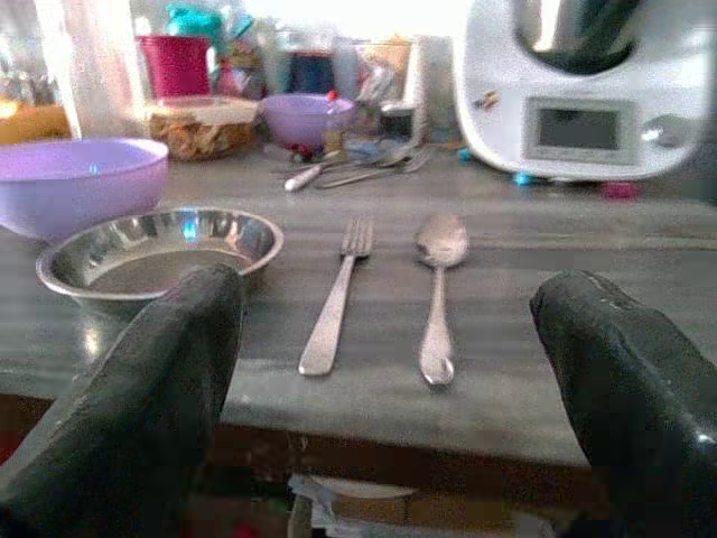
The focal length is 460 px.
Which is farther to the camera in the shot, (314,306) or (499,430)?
(314,306)

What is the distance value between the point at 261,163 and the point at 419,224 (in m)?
0.284

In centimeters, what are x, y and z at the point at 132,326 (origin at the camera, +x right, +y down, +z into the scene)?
(-3.5, 1.0, 7.1)

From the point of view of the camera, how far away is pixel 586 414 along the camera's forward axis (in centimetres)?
7.9

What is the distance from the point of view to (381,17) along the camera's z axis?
0.729m

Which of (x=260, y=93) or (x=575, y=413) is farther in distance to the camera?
(x=260, y=93)

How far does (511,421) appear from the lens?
19.3 cm

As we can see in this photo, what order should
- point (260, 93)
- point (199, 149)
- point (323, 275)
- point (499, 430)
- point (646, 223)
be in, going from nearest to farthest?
point (499, 430) < point (323, 275) < point (646, 223) < point (199, 149) < point (260, 93)

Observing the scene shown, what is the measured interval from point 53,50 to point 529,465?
0.532 metres

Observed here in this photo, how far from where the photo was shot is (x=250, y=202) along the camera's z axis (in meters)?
0.446

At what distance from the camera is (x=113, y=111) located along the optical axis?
1.572 feet

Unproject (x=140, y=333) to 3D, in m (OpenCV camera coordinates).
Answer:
(-0.033, 0.011, 0.068)

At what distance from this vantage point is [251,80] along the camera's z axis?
0.765 metres

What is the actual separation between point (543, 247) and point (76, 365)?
32.2 cm

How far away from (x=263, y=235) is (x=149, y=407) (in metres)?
0.250

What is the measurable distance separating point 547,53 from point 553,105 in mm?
76

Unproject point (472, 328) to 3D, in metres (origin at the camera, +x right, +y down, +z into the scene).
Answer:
(0.063, 0.037, 0.247)

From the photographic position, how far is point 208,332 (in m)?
0.078

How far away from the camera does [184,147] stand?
0.589 m

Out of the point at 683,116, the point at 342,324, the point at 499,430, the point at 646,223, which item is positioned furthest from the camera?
the point at 683,116

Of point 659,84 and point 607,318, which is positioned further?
point 659,84

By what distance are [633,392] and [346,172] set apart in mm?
513

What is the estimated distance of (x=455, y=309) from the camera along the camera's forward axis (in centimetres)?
26.6
